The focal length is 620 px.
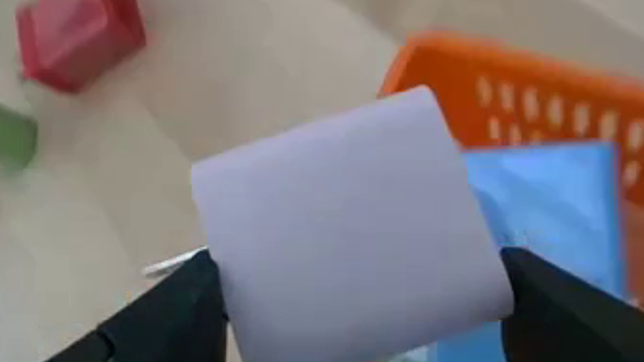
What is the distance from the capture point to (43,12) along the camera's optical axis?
30.3cm

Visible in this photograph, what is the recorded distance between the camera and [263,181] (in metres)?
0.102

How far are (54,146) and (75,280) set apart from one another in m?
0.074

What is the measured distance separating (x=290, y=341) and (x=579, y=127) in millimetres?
113

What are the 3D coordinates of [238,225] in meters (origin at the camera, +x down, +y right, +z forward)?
(0.007, -0.014, 0.101)

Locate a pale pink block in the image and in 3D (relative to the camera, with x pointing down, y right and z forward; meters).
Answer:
[353, 238], at (0.009, 0.005, 0.099)

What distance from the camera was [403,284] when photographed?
0.319 feet

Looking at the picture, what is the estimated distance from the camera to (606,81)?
0.503 feet

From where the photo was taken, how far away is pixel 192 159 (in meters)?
0.273

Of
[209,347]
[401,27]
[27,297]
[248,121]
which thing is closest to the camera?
[209,347]

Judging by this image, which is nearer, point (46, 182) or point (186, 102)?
point (186, 102)

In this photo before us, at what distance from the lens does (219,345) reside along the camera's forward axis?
9.3 centimetres

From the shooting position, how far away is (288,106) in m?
0.257

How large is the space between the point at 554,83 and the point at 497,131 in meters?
0.037

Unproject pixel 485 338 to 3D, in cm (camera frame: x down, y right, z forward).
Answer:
(3.7, 3.9, 14.9)

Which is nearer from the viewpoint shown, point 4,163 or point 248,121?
point 248,121

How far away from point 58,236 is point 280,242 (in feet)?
0.762

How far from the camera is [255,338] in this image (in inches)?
3.85
